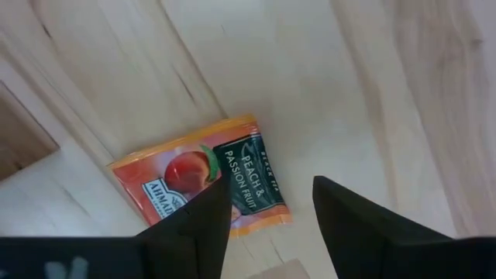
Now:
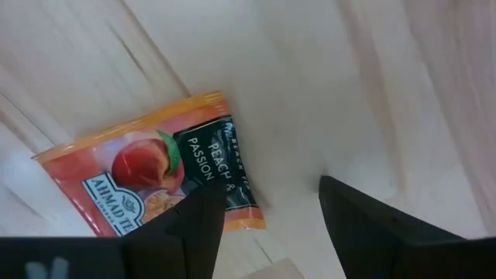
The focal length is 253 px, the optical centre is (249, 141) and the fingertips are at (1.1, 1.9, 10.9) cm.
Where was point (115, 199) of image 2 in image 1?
[166, 199]
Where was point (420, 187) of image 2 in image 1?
[410, 202]
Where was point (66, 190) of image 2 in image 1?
[129, 191]
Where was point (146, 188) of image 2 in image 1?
[190, 191]
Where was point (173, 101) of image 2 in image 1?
[213, 122]
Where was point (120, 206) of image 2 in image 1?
[170, 205]
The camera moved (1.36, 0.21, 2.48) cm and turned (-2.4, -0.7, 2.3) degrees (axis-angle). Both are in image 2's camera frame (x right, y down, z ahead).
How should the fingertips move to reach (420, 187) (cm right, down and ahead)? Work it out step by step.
In image 1: (410, 202)
Lens distortion: small
Corrected for the turn = (410, 202) rotated by (2.4, 0.7, -2.3) degrees = (415, 185)
Shift in x = 415 − 420 = -5 px, too small to triangulate
Depth by eye ≈ 11.0 cm
Right of the camera = (x − centre x) × depth ÷ focal length = (420 − 249) × 11.0 ÷ 253 = 7.4 cm
Down from the camera = (y − centre y) × depth ÷ focal length = (187 − 141) × 11.0 ÷ 253 = 2.0 cm
Offset = (right, down, depth) − fingertips = (7.4, 2.0, 11.0) − (1.1, 1.9, 10.9) = (6.3, 0.1, 0.1) cm
Would the fingertips close on that exact spot? no
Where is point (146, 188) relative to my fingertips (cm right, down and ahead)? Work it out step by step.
In image 1: (190, 191)
Lens distortion: small
Corrected for the turn = (190, 191) rotated by (2.4, 0.7, -2.3) degrees = (195, 182)
Shift in x = 195 − 146 = 49 px
Pixels from centre = 195 − 249 = -54 px
Depth = (focal length × move right − pixels from centre × move ahead) ÷ shift = (253 × 1.36 − (-54) × 2.48) ÷ 49 = (344.08 − (-133.92)) ÷ 49 = 478 ÷ 49 = 9.8 cm
Right of the camera = (x − centre x) × depth ÷ focal length = (146 − 249) × 9.8 ÷ 253 = -4.0 cm
Down from the camera = (y − centre y) × depth ÷ focal length = (188 − 141) × 9.8 ÷ 253 = 1.8 cm
Offset = (right, down, depth) − fingertips = (-4.0, 1.8, 9.8) − (1.1, 1.9, 10.9) = (-5.1, -0.1, -1.1) cm
Would the fingertips close on that exact spot? no
